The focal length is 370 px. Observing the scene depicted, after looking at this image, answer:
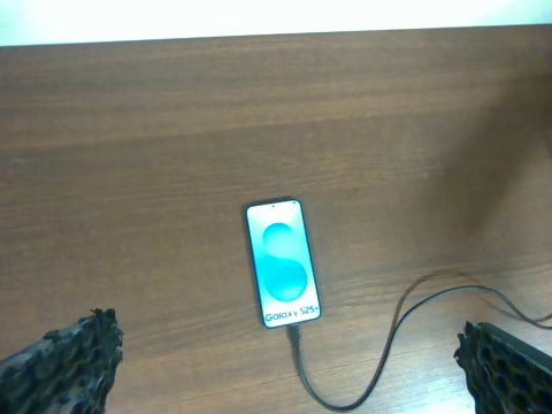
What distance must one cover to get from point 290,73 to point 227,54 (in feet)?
0.32

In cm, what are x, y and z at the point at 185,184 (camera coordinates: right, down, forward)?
(-11.9, -3.0, 50.5)

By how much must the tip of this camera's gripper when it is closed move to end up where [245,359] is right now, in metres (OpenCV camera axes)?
(-0.042, 0.154, 0.368)

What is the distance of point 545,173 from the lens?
573mm

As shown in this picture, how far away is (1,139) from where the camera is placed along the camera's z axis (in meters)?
0.49

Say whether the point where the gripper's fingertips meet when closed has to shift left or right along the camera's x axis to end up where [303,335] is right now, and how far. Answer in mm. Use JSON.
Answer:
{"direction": "right", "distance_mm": 30}

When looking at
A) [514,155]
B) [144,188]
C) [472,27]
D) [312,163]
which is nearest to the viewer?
[144,188]

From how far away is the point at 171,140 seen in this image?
51.6cm

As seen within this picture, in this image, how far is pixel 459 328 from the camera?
0.50 metres

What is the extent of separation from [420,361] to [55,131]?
56.8 centimetres

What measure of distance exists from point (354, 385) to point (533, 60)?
61.5 centimetres

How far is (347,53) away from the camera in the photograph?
0.58 m

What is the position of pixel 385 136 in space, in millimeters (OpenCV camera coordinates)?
(166, -107, 555)

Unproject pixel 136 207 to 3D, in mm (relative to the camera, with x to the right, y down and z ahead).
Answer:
(-179, 1, 491)

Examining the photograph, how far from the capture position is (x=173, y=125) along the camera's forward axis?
1.710 ft

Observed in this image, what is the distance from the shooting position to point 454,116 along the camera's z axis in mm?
577

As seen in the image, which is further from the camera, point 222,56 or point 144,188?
point 222,56

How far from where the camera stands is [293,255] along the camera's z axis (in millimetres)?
490

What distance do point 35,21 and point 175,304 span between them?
0.40 m

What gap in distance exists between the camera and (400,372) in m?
0.48

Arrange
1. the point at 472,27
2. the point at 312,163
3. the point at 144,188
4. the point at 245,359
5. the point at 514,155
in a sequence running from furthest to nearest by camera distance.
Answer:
the point at 472,27 → the point at 514,155 → the point at 312,163 → the point at 144,188 → the point at 245,359

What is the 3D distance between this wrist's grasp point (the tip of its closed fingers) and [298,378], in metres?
0.41

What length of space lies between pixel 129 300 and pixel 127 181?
0.15 metres

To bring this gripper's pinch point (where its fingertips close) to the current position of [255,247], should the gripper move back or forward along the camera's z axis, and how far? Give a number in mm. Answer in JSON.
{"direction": "forward", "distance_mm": 394}

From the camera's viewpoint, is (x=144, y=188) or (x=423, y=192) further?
(x=423, y=192)

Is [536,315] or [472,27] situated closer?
[536,315]
